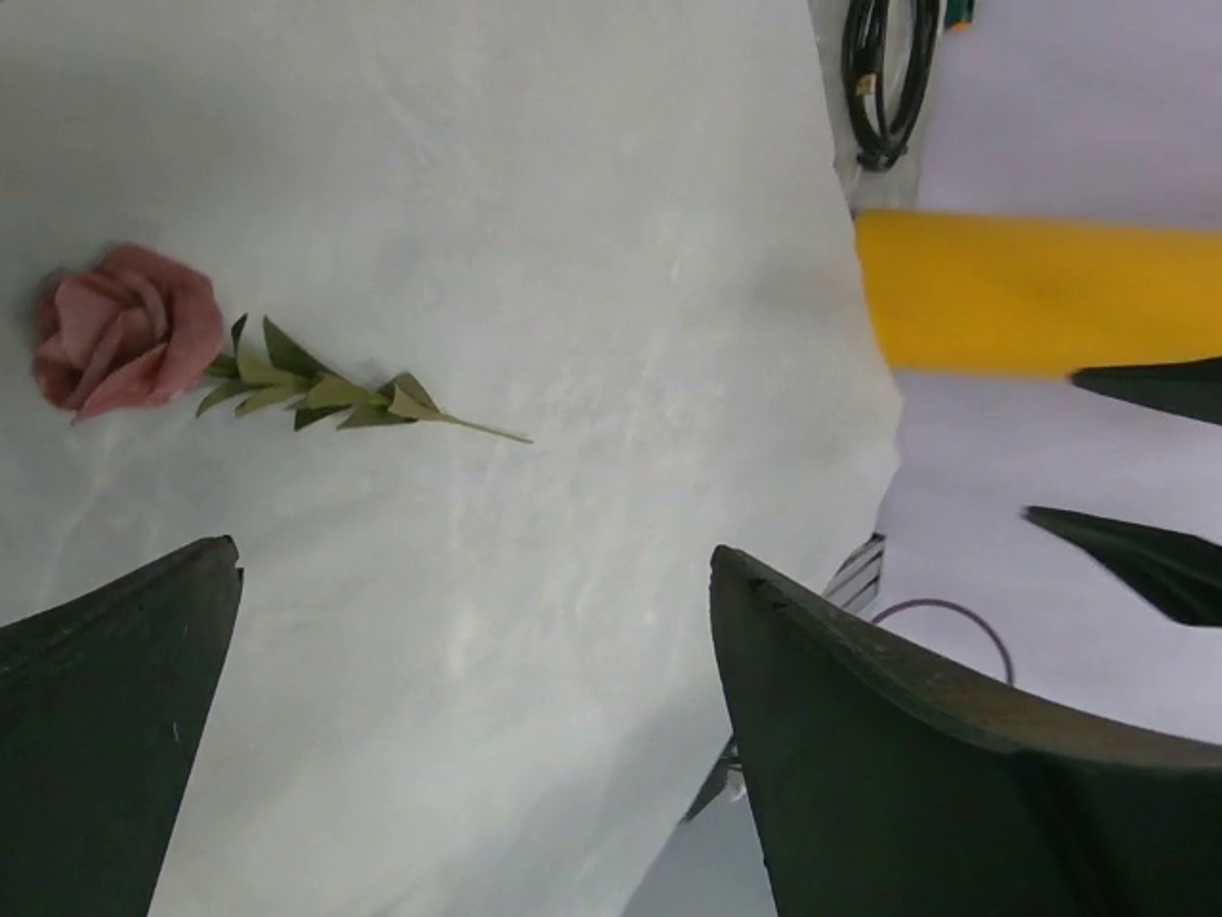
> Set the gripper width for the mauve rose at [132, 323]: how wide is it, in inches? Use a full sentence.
A gripper closing on the mauve rose at [132, 323] needs an opening of about 1.8 in.
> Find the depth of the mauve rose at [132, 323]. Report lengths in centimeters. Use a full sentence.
The mauve rose at [132, 323] sits 21.0 cm from the camera.
